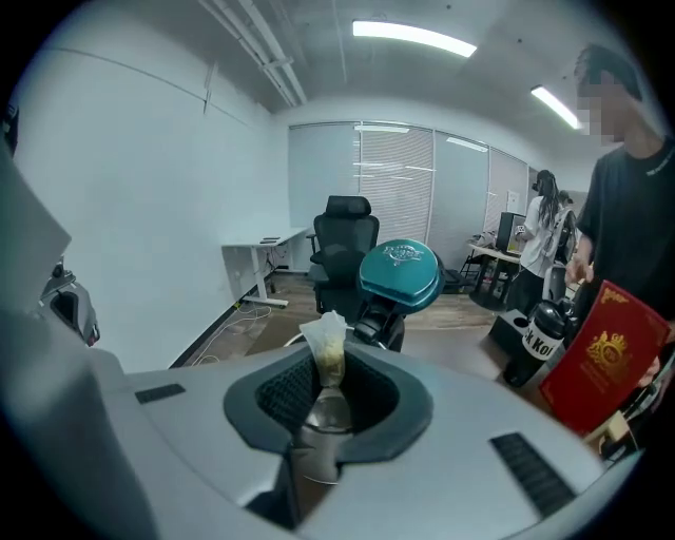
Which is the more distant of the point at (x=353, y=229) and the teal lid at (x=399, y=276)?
the point at (x=353, y=229)
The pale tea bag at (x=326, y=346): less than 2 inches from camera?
nope
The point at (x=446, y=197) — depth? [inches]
about 80.1 inches
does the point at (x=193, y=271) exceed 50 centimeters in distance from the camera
yep
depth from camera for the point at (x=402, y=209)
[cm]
about 222.0 centimeters
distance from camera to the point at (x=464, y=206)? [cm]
about 202.3 centimeters
